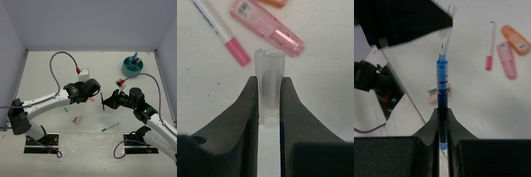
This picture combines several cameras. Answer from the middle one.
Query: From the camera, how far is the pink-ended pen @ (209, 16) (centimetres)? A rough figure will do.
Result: Around 29 centimetres.
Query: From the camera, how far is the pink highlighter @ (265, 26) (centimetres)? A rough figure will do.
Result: Around 30 centimetres.
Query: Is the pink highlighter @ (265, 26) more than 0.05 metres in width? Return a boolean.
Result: False
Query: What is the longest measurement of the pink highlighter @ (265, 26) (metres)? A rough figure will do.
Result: Around 0.08 metres.
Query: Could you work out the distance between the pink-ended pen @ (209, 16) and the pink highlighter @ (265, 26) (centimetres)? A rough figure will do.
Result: Around 6 centimetres.
